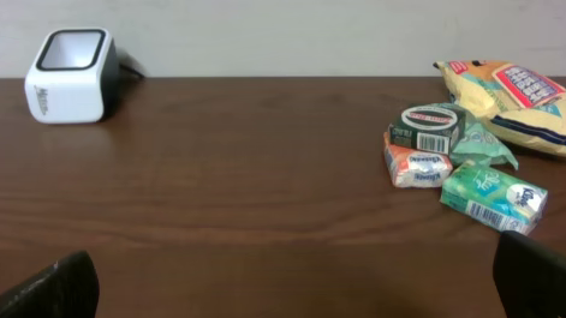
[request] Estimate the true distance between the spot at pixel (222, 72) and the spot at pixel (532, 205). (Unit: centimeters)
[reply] 45.3 centimeters
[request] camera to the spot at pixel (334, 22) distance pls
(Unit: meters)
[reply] 0.572 meters
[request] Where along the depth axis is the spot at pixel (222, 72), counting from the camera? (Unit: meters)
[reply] 0.610 meters
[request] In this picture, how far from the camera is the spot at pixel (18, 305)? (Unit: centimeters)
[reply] 6.9 centimeters
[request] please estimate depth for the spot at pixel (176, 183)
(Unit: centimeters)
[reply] 39.2 centimeters
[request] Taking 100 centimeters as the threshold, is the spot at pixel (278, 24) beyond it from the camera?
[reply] No
